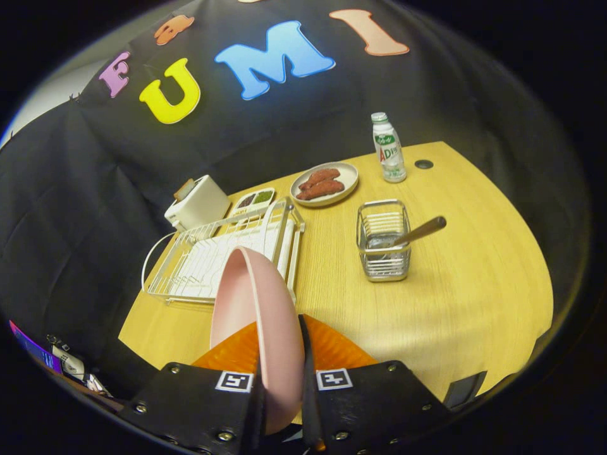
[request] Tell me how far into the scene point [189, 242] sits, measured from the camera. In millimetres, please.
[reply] 609mm
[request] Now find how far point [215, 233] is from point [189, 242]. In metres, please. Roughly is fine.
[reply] 0.10m
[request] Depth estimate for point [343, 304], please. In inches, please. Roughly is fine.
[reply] 12in
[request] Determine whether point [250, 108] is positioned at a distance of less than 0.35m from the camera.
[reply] No
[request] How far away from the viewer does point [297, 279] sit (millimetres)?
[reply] 372mm
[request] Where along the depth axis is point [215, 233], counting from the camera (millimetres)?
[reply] 640mm
